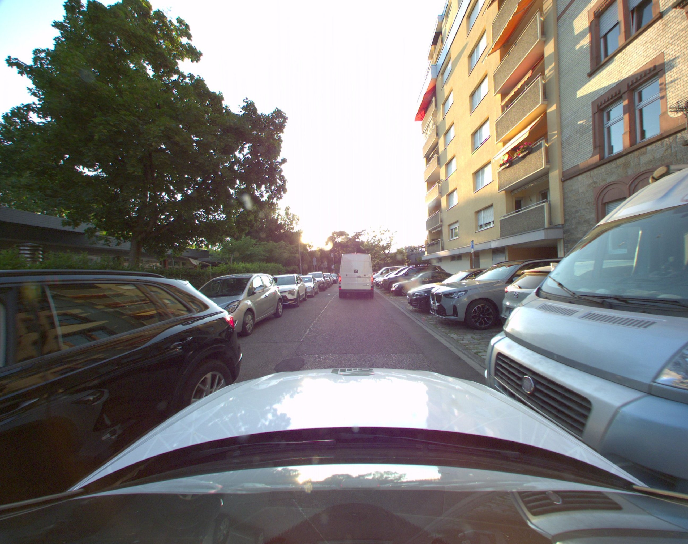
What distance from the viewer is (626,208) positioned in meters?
2.48

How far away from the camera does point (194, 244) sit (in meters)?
17.0

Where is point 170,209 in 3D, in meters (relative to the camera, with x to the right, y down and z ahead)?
(-6.21, -2.07, 8.94)

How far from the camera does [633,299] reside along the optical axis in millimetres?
1749

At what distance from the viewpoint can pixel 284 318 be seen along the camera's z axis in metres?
8.83

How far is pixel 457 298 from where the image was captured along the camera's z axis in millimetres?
6463

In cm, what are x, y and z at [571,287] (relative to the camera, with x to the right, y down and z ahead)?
(204, 16, 237)

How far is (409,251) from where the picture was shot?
79882 millimetres

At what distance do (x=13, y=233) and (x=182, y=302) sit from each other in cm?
1505

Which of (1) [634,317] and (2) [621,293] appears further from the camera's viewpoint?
(2) [621,293]

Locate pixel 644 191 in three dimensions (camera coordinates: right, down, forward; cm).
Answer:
(286, -76, 249)

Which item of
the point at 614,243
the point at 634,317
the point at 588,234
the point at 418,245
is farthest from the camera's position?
the point at 418,245

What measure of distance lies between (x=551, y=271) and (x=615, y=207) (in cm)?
95

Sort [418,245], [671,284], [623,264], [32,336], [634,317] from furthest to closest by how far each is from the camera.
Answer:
1. [418,245]
2. [623,264]
3. [671,284]
4. [634,317]
5. [32,336]

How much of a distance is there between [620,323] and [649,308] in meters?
0.25

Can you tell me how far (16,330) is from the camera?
1271 mm

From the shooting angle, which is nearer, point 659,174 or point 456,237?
point 659,174

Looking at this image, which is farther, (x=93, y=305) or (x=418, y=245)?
(x=418, y=245)

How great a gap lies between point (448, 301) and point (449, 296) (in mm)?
162

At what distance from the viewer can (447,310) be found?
6.63 meters

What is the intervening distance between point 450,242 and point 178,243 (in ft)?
67.1

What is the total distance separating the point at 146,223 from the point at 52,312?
1365 centimetres

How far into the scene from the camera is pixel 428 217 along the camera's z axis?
2933 centimetres
